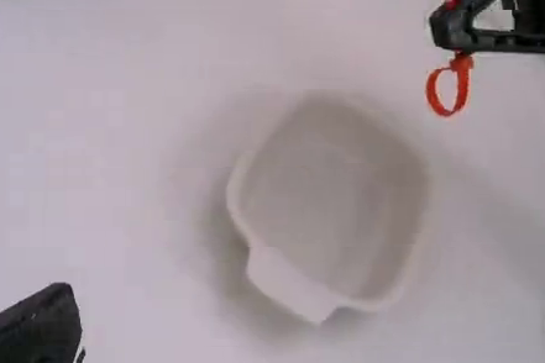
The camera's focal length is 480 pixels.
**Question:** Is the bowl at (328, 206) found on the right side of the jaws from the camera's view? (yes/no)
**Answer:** yes

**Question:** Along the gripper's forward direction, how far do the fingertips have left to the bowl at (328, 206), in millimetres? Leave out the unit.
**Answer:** 257

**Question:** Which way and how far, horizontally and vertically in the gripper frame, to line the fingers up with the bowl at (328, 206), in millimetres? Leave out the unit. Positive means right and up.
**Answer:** [11, -154]

